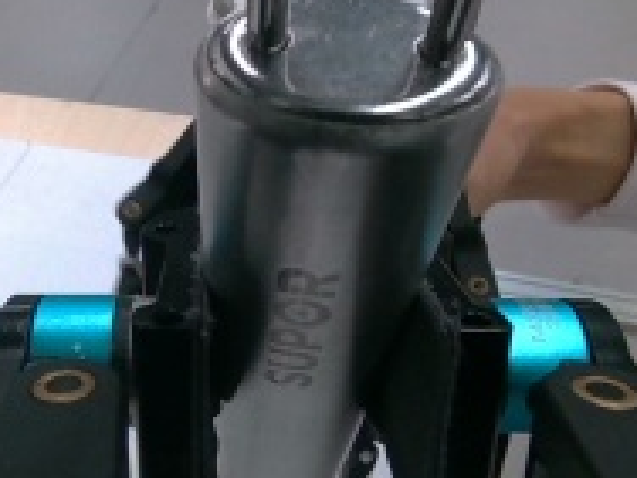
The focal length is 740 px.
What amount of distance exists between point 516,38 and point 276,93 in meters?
2.261

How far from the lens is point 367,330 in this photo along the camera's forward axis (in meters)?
0.087

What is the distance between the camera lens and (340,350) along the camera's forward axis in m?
0.088

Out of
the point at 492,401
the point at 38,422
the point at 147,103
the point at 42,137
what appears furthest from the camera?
the point at 147,103

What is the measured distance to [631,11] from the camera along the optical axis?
93.94 inches

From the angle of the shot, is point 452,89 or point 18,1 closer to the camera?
point 452,89

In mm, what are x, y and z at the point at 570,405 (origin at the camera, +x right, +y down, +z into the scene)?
(23, 16, 73)

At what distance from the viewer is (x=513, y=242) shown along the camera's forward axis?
148.6 centimetres

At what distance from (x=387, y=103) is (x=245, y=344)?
3.7 cm

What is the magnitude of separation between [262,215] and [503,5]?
244.6 cm

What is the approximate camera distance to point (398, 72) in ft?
0.226

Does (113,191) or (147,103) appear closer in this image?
(113,191)

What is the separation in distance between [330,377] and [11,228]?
0.496 meters

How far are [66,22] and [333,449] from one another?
2076 millimetres

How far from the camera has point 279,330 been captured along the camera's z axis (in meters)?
0.085

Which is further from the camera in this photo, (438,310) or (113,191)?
(113,191)

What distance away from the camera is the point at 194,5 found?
82.53 inches

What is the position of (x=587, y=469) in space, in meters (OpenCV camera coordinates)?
(0.022, 0.019, 0.065)

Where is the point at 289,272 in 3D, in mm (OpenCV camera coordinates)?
(-3, 4, 78)

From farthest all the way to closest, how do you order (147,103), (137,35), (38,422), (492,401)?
1. (137,35)
2. (147,103)
3. (492,401)
4. (38,422)

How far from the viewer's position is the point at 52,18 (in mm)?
1964

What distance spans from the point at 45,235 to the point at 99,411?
0.499 meters

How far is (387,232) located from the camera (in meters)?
0.075
